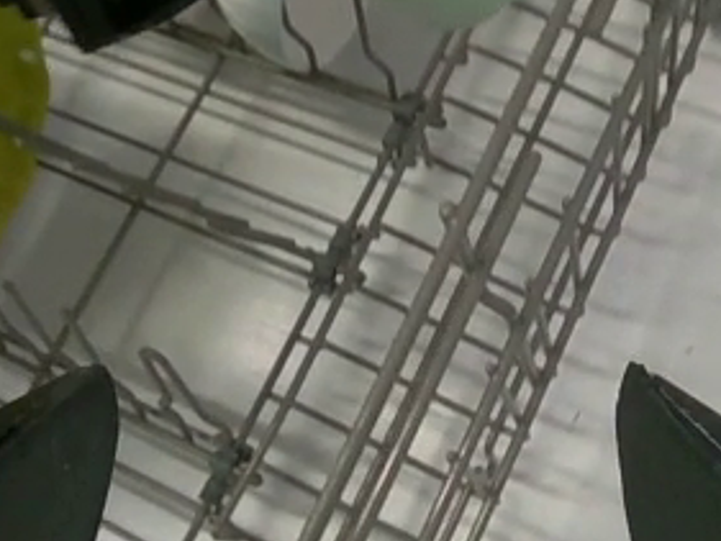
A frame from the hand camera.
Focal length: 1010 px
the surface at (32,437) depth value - 0.118 m
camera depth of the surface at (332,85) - 0.514 m
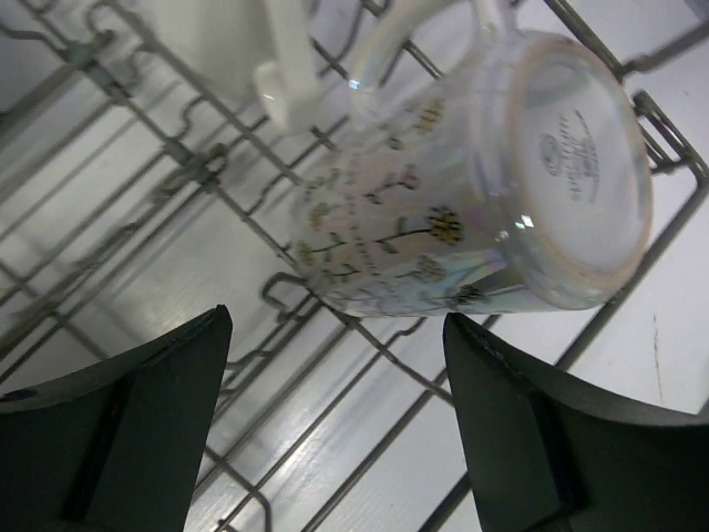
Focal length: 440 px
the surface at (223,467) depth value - 0.274 m
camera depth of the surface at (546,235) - 0.113 m
